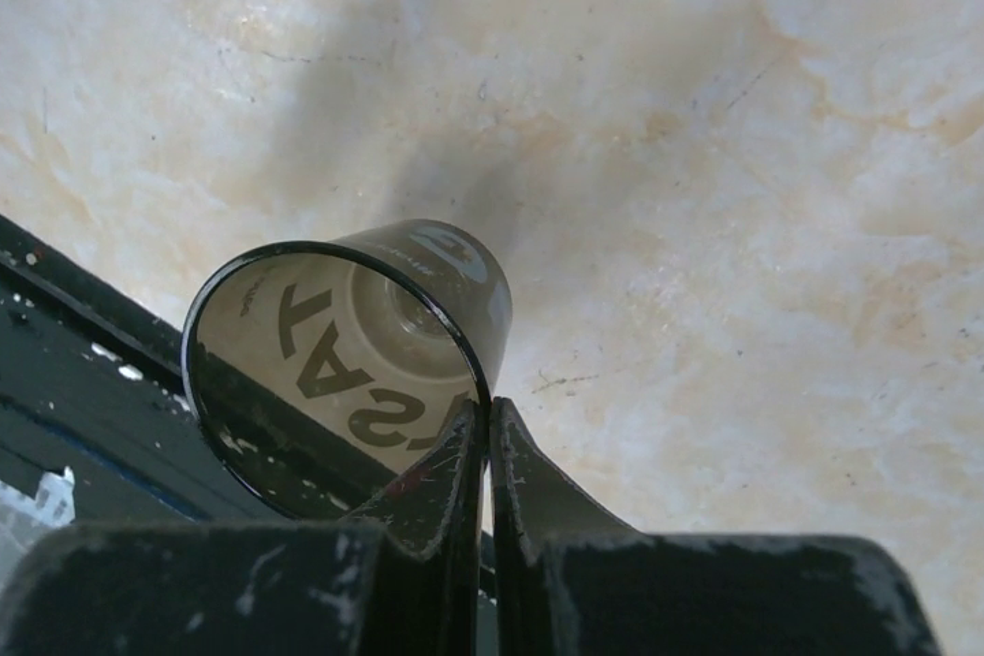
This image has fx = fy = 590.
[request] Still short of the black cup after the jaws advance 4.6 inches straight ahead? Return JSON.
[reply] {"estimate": false}
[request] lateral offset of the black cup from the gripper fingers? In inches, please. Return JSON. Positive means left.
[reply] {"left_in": 2.1}
